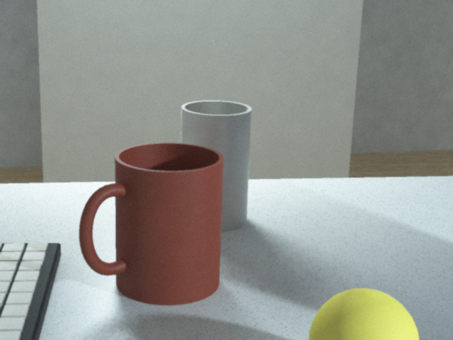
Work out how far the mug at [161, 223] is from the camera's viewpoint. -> 57.2 cm
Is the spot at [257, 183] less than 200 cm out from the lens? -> yes
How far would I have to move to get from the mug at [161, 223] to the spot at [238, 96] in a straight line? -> 153.0 cm
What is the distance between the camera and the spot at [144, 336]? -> 54.5 cm
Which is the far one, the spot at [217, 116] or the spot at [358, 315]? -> the spot at [217, 116]
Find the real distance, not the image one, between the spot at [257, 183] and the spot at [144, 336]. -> 36.8 cm
